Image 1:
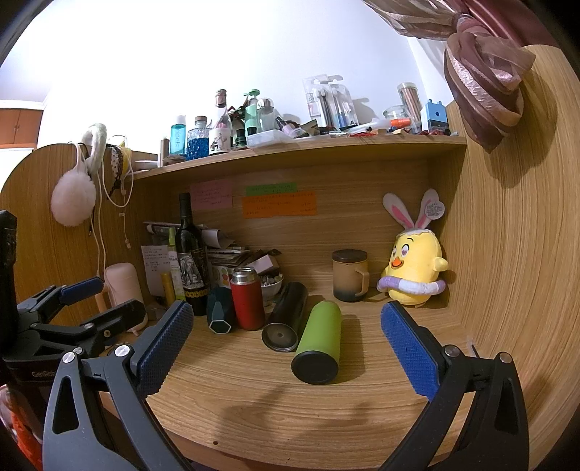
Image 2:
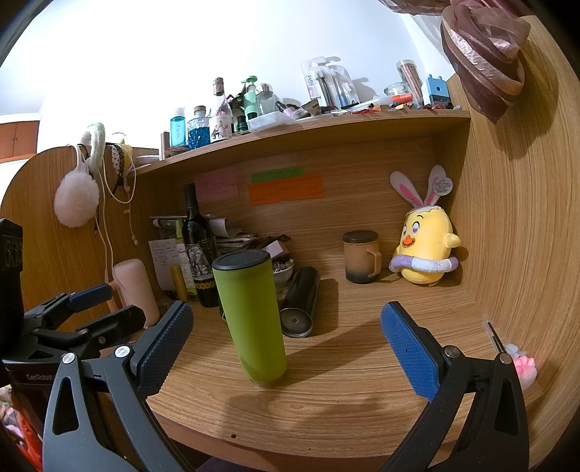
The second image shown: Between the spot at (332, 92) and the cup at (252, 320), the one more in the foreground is the cup at (252, 320).
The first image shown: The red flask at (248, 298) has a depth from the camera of 41.9 cm.
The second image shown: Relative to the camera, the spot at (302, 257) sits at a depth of 63.0 cm.
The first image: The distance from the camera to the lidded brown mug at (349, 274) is 50.3 cm.
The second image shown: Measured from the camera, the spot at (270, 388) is 25.3 cm away.
